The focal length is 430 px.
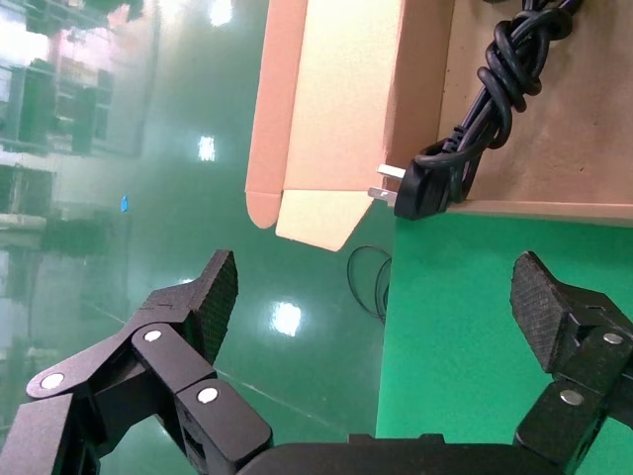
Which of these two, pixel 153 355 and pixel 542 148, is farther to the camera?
pixel 542 148

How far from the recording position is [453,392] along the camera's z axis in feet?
0.967

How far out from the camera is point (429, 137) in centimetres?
30.3

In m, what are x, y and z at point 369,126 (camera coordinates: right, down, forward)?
(0.043, -0.088, 0.341)

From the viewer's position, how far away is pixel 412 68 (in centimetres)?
28.6

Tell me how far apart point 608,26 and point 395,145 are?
139mm

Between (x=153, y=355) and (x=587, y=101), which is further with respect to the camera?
(x=587, y=101)

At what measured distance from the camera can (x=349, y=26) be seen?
0.352 m

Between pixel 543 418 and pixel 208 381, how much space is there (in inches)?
2.62

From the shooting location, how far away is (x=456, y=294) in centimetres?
29.5

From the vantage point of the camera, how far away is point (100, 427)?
10.1cm

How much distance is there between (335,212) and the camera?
351 mm

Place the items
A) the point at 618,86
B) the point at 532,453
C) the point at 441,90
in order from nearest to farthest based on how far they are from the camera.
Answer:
the point at 532,453, the point at 618,86, the point at 441,90

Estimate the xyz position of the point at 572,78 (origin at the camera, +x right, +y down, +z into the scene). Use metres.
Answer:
(0.154, -0.096, 0.248)

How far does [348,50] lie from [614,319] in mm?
304

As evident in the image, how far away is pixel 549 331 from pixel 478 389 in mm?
180

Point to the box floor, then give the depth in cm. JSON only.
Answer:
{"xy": [619, 128], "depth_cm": 23.0}

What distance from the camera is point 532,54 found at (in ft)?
0.753
